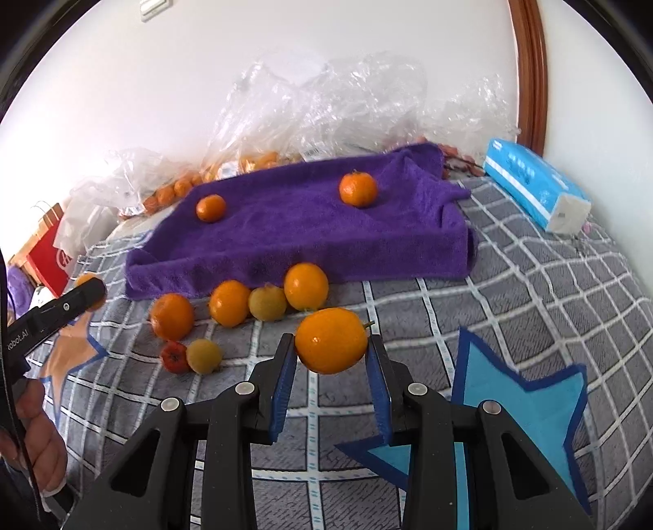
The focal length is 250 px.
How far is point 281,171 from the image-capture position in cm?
33.9

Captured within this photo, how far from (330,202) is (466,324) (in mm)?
203

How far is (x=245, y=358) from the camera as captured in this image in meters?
0.162

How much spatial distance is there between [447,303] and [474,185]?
217 mm

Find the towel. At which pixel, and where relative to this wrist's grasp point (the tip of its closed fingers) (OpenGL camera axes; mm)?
[306,228], offset (-27, 88, -131)

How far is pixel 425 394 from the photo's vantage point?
72 millimetres

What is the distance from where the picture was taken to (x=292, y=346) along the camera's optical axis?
0.104m

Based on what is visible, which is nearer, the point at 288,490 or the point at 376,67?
the point at 288,490

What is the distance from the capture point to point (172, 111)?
0.390 m

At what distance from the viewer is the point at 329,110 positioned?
32.6cm

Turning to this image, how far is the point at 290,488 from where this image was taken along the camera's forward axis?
0.304 ft

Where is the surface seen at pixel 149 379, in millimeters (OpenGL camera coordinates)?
(-143, -79, -148)

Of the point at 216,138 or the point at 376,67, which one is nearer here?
the point at 376,67

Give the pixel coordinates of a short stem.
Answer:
(369, 325)

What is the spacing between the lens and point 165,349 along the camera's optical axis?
0.485 feet

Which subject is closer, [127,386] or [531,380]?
[531,380]

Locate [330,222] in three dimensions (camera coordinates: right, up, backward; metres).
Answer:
(-0.001, 0.059, -0.262)

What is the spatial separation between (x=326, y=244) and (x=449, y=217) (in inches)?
4.44

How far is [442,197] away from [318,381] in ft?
0.625
